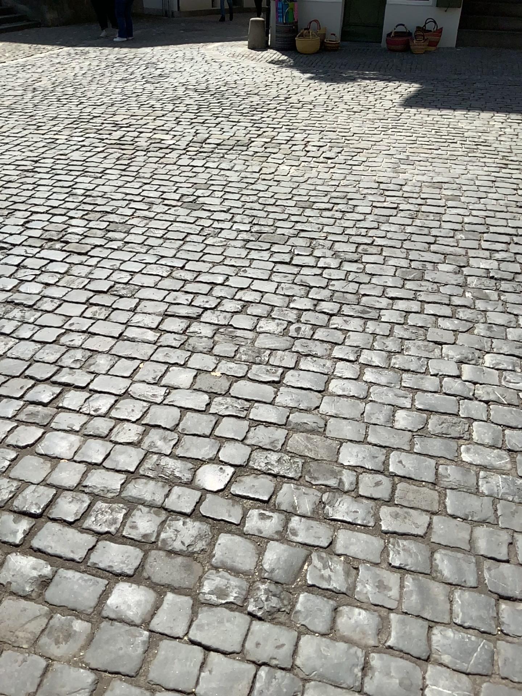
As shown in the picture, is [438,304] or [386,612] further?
[438,304]

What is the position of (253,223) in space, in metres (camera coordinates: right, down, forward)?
(-0.06, -0.81, 3.82)

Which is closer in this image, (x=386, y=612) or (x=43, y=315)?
(x=386, y=612)

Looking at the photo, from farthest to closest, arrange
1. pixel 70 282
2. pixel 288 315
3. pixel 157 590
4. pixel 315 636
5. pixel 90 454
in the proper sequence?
pixel 70 282 → pixel 288 315 → pixel 90 454 → pixel 157 590 → pixel 315 636

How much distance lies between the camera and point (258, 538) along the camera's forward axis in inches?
72.4

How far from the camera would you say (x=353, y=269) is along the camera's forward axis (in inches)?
131

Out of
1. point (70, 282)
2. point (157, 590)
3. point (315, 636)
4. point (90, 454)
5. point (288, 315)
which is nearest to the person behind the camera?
point (315, 636)

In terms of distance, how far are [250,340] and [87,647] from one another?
4.97 ft

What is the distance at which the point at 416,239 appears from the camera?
12.0 feet

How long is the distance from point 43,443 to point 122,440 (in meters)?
0.29

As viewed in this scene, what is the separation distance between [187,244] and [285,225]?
26.3 inches

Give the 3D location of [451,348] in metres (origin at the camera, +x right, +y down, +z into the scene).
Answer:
(0.88, 0.01, 2.68)

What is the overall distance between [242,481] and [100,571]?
1.80ft

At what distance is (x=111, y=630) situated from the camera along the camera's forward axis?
158 cm

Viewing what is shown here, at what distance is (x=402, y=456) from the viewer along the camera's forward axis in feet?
6.96

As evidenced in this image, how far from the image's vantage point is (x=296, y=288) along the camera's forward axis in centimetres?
314

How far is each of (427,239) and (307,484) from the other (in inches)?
86.8

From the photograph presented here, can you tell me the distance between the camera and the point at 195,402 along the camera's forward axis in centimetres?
237

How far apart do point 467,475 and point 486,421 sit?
0.32 m

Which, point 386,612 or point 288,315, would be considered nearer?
point 386,612

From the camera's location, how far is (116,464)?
6.82ft

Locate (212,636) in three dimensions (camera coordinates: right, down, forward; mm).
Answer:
(-136, 786, 1567)

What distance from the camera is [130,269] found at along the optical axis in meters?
3.32
